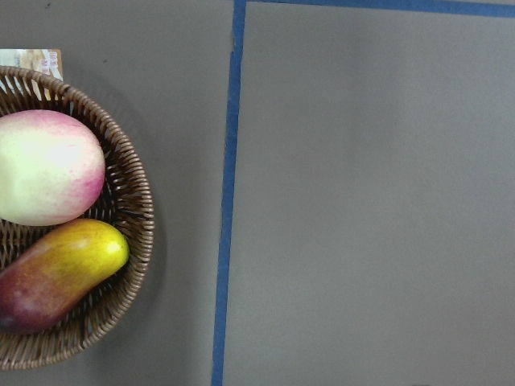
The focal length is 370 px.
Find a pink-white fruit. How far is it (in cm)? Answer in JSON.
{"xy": [52, 164], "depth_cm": 24.0}
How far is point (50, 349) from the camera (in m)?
0.29
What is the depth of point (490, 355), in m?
0.33
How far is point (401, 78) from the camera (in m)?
0.31
